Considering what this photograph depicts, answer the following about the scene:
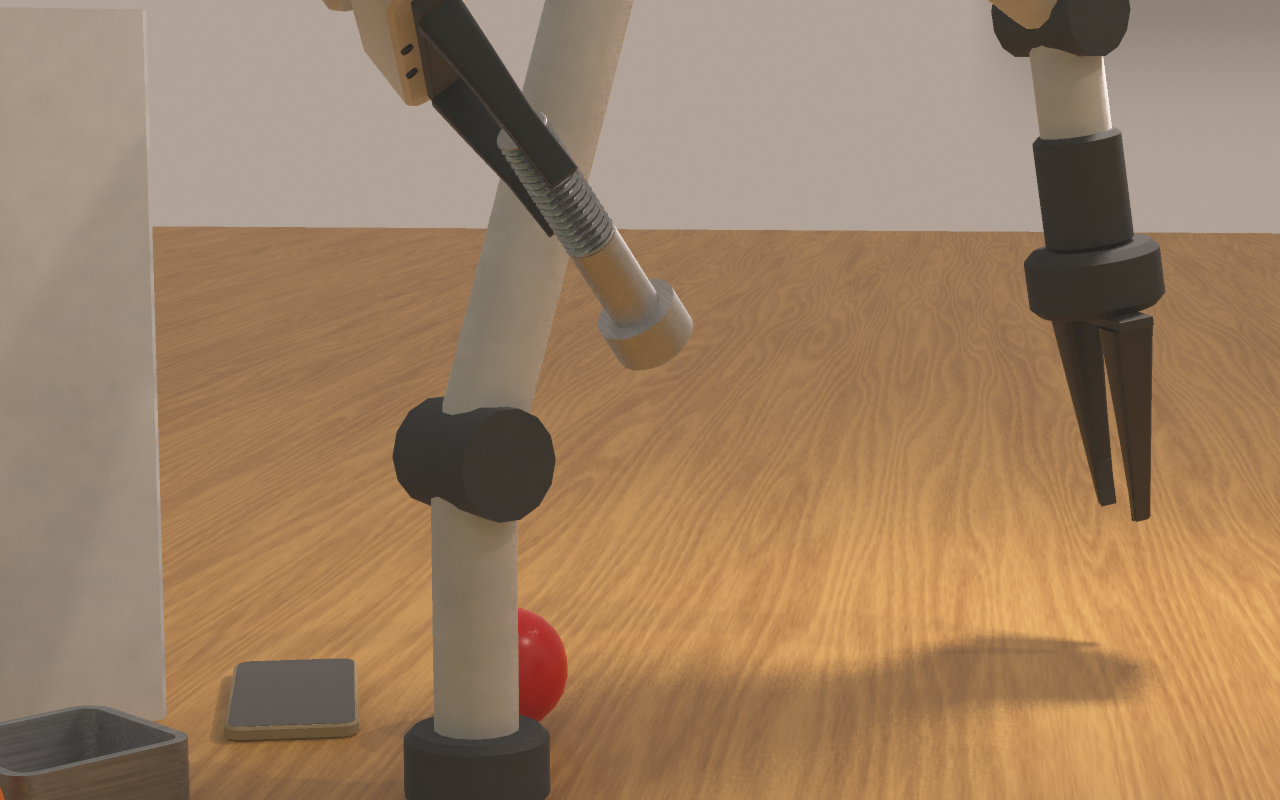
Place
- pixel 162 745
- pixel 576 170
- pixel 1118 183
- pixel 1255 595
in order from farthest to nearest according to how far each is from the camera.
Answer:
pixel 1255 595 > pixel 1118 183 > pixel 162 745 > pixel 576 170

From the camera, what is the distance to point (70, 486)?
1228 millimetres

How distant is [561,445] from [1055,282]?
36.92 inches

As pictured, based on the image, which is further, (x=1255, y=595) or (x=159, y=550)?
(x=1255, y=595)

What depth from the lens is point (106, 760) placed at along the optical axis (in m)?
1.08

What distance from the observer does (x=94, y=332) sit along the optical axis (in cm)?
122.5

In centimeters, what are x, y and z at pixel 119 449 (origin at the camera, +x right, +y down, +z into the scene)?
(-27.2, 2.6, 123.9)

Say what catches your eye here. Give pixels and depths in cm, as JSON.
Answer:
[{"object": "phone", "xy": [293, 700], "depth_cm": 127.5}]

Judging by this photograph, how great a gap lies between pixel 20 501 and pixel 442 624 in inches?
10.21

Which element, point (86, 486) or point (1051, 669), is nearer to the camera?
point (86, 486)

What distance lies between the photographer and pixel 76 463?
1228 millimetres

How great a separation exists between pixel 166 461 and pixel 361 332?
111.2 cm

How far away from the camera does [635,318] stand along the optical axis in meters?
0.86

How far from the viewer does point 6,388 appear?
1.21 m

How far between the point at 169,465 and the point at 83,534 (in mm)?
887

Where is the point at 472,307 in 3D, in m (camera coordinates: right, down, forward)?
(-0.077, -0.043, 1.098)

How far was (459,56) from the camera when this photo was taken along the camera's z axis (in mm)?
792

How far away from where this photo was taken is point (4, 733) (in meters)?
1.14
